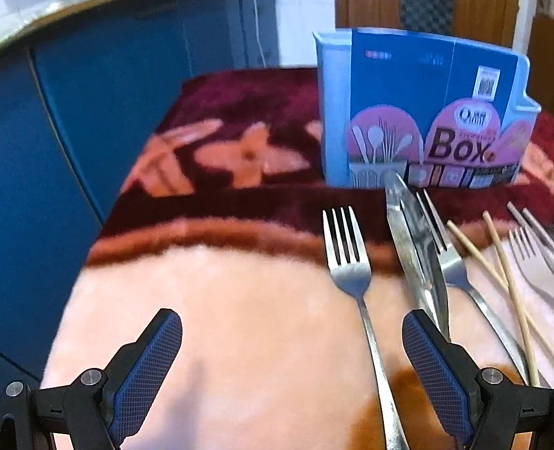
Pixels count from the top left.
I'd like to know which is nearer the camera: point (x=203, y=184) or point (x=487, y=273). That would be point (x=487, y=273).
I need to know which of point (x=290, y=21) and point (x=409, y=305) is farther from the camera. Point (x=290, y=21), by depth.
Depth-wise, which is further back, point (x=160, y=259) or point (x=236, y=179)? Looks like point (x=236, y=179).
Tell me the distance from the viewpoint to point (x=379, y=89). Maybe 17.2 cm.
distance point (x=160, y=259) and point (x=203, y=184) Estimated: 10.2 cm.
